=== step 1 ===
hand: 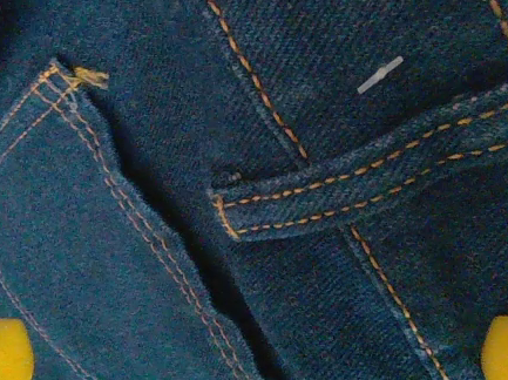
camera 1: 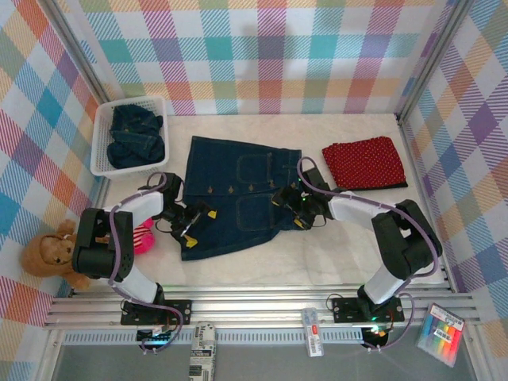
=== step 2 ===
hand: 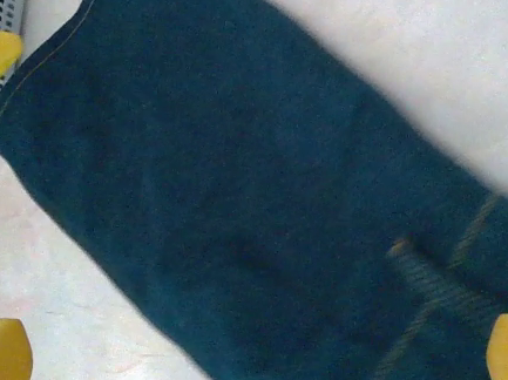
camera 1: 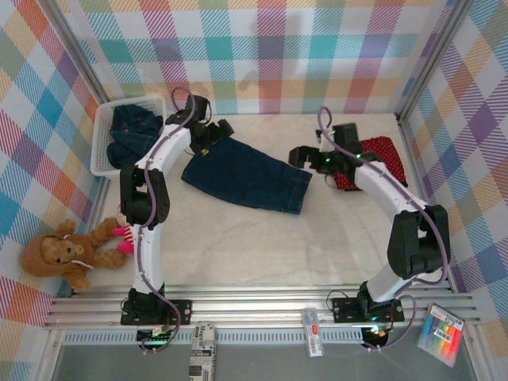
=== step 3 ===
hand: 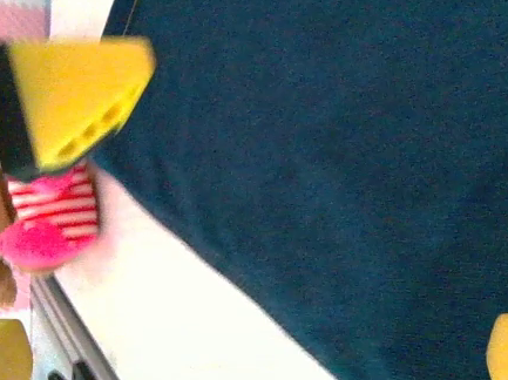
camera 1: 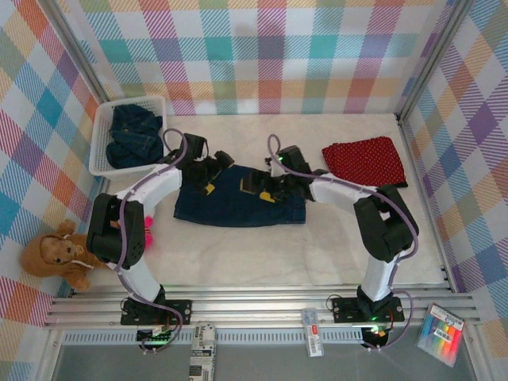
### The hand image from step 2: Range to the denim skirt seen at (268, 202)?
About 28.1 centimetres.

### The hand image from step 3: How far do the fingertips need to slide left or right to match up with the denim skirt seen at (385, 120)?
Right: 4.8 centimetres.

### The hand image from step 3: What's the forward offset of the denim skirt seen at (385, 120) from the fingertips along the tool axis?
About 9.4 centimetres.

